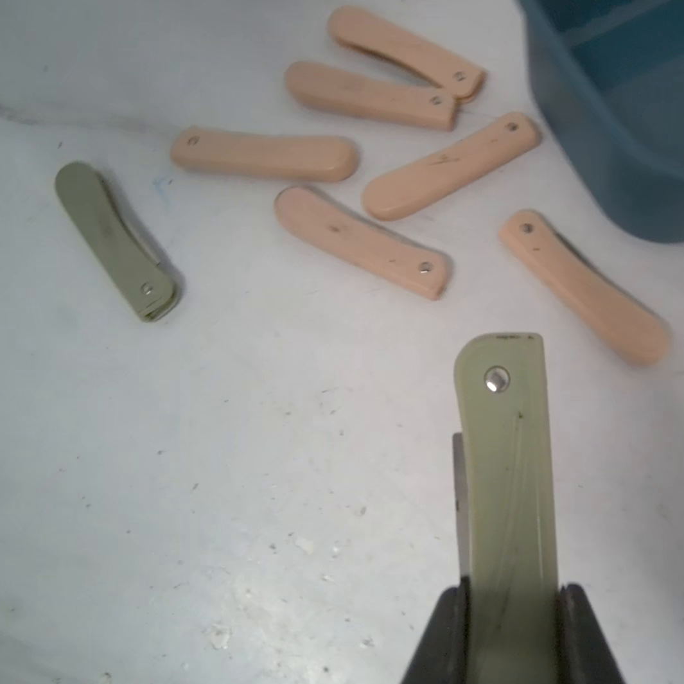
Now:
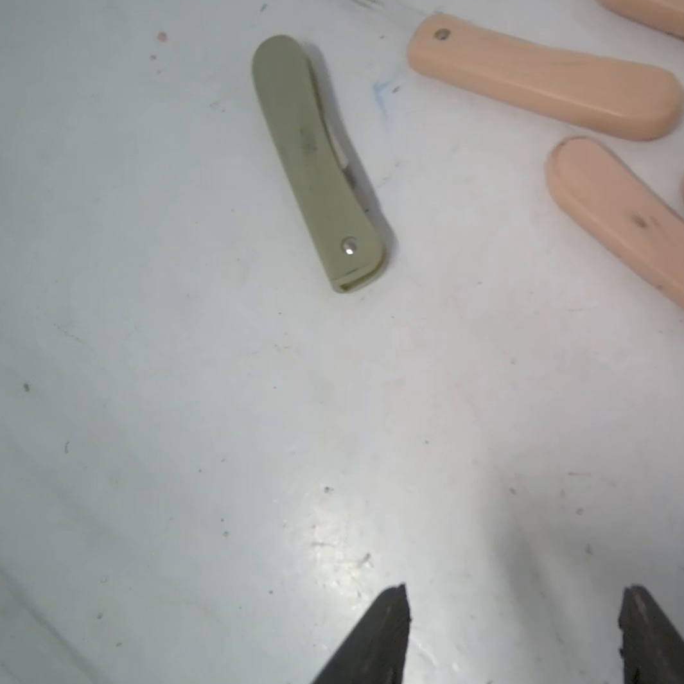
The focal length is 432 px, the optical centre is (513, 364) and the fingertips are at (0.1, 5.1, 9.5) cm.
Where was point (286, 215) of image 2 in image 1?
[100, 282]
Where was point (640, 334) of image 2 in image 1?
[355, 296]
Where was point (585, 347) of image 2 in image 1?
[322, 313]
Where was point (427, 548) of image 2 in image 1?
[237, 466]
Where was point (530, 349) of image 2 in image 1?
[287, 324]
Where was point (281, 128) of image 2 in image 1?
[84, 223]
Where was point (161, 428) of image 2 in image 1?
[21, 450]
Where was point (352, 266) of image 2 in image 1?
[151, 300]
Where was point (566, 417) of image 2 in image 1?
[316, 358]
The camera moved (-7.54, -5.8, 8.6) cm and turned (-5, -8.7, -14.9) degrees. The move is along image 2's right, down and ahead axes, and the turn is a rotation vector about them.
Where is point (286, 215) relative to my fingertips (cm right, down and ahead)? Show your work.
Same point in image 1: (100, 282)
Lens distortion: small
Corrected for the turn = (100, 282) rotated by (5, 8.7, 14.9) degrees = (235, 167)
Parallax in x = 235 − 286 = -51 px
Pixels from centre = 235 − 513 = -278 px
Depth = (focal length × move right − pixels from centre × move ahead) / parallax = (432 × (-7.54) − (-278) × 8.6) / (-51) = (-3257.28 − (-2390.8)) / (-51) = -866.48 / (-51) = 17.0 cm
Right of the camera ≈ -8.9 cm
Down from the camera ≈ -5.5 cm
Offset = (right, down, depth) − fingertips = (-8.9, -5.5, 17.0) − (0.1, 5.1, 9.5) = (-9.0, -10.6, 7.5) cm
Would the fingertips close on that exact spot? no
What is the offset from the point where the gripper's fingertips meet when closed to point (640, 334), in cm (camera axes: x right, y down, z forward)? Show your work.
Same point in image 1: (355, 296)
Lens distortion: small
Corrected for the turn = (355, 296) rotated by (5, 8.7, 14.9) degrees = (450, 231)
Parallax in x = 450 − 640 = -190 px
Pixels from centre = 450 − 513 = -63 px
Depth = (focal length × move right − pixels from centre × move ahead) / parallax = (432 × (-7.54) − (-63) × 8.6) / (-190) = (-3257.28 − (-541.8)) / (-190) = -2715.48 / (-190) = 14.3 cm
Right of the camera = (x − centre x) × depth / focal length = (640 − 513) × 14.3 / 432 = 4.2 cm
Down from the camera = (y − centre y) × depth / focal length = (334 − 364) × 14.3 / 432 = -1.0 cm
Offset = (right, down, depth) − fingertips = (4.2, -1.0, 14.3) − (0.1, 5.1, 9.5) = (4.1, -6.1, 4.8) cm
Would the fingertips close on that exact spot? no
